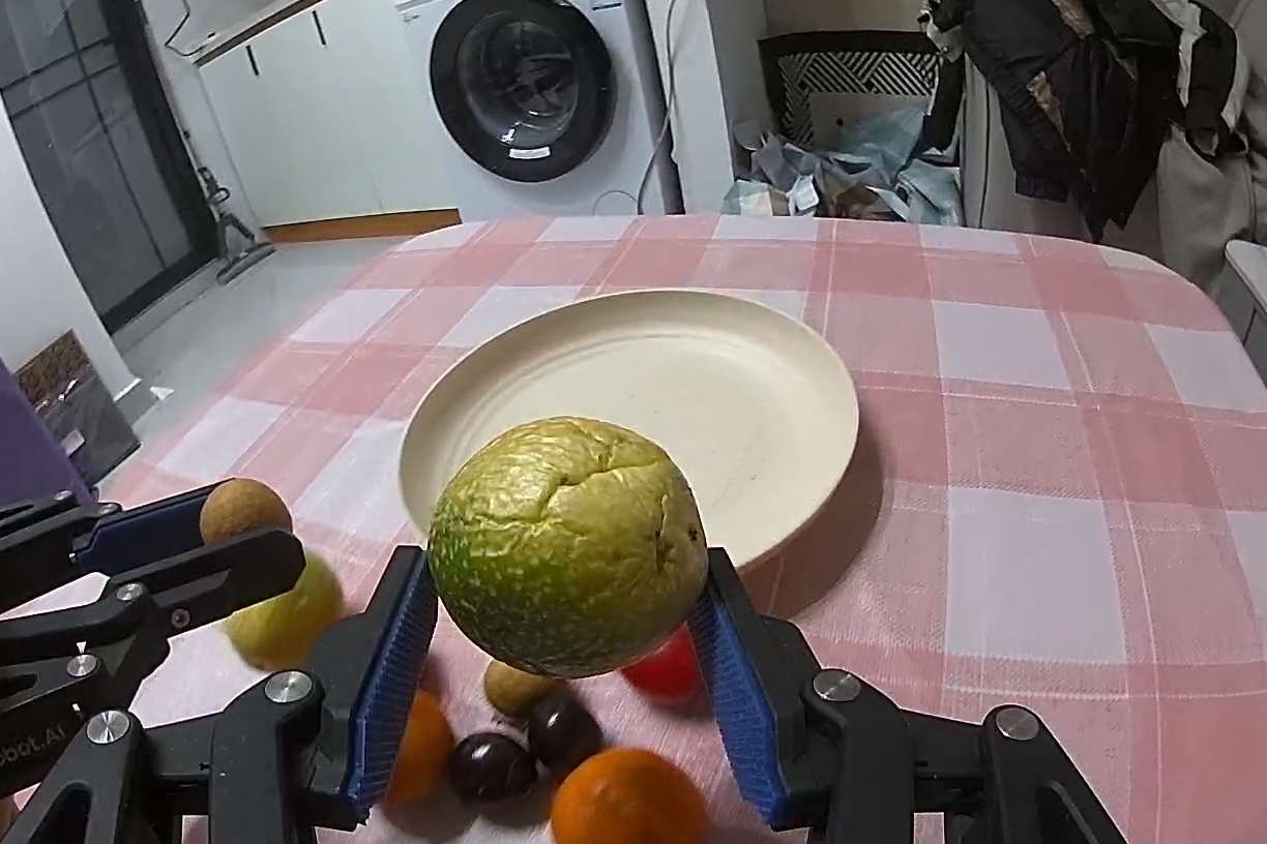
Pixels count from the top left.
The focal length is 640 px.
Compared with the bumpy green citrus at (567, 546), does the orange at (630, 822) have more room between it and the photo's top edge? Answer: yes
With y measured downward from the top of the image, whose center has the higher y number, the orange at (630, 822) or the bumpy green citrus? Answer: the orange
